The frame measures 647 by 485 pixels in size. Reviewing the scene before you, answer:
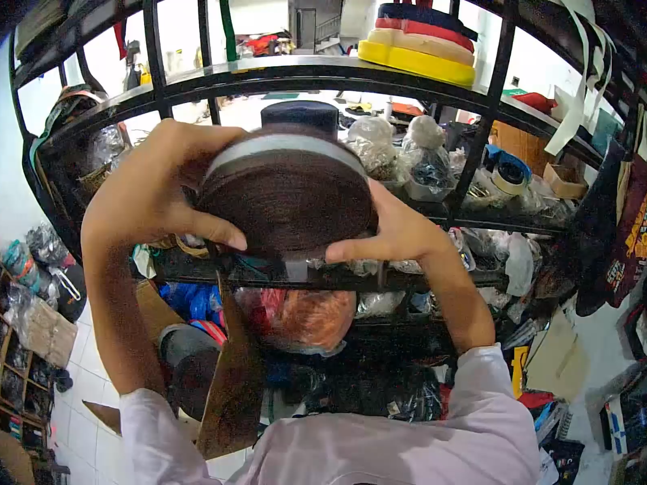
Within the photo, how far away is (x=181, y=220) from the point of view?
0.149 meters

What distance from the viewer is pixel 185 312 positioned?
27.26 inches

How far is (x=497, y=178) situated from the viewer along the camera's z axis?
0.505 metres

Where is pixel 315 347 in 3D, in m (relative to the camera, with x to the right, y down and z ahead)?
(-0.026, 0.347, 0.773)

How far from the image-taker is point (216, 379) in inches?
27.83

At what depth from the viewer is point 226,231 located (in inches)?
6.73

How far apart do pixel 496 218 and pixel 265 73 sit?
65.7 cm

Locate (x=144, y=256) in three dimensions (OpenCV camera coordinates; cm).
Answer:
(-59.4, 3.8, 67.4)

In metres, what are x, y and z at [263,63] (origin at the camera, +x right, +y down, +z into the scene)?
(-0.137, -0.412, 0.452)

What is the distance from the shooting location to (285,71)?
0.477m

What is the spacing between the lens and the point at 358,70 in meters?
0.421

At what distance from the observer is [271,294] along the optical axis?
717mm

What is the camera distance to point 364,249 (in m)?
0.221
